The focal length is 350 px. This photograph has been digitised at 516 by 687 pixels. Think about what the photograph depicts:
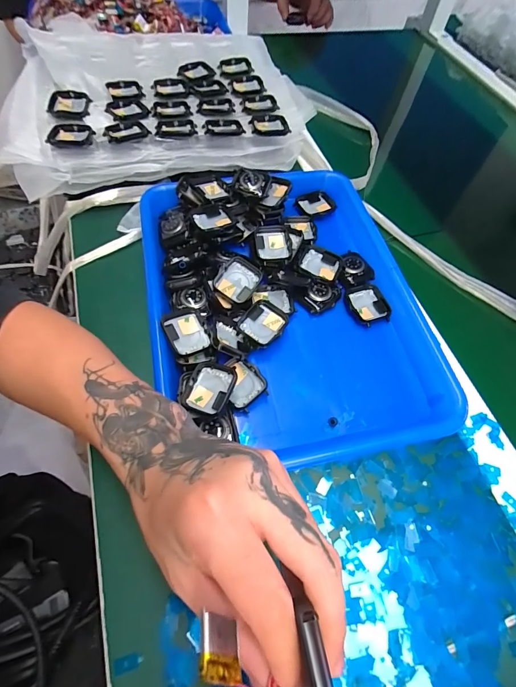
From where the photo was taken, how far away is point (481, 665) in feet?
0.74

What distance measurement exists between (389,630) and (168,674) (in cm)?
14.6

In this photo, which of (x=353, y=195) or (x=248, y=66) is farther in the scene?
(x=248, y=66)

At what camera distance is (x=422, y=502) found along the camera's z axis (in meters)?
0.28

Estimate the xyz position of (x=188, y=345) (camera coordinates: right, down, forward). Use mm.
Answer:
(-61, 2, 305)

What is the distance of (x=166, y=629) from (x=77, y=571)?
0.17 metres

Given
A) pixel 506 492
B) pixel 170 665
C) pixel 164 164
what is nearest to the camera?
pixel 170 665

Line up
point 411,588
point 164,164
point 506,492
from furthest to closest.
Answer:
1. point 164,164
2. point 506,492
3. point 411,588

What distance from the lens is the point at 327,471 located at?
0.932 ft

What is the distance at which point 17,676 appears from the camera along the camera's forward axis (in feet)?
0.78

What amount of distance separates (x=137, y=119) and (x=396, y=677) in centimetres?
56.8

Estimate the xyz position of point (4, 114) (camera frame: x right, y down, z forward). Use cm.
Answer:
(-29.4, -26.7, 40.4)

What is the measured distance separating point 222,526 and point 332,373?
0.22 metres

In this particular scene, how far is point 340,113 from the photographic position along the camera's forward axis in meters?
0.53

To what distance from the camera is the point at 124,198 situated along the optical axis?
1.342 feet

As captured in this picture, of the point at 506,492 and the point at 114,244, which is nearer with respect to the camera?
the point at 506,492

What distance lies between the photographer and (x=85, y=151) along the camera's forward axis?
1.303 ft

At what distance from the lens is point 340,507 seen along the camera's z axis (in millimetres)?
270

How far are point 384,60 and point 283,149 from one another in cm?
58.2

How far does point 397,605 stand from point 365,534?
0.150 ft

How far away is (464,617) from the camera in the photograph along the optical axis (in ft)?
0.79

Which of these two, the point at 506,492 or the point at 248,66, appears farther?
the point at 248,66

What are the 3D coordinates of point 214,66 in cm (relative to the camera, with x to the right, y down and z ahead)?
(-6.1, -39.0, 48.9)
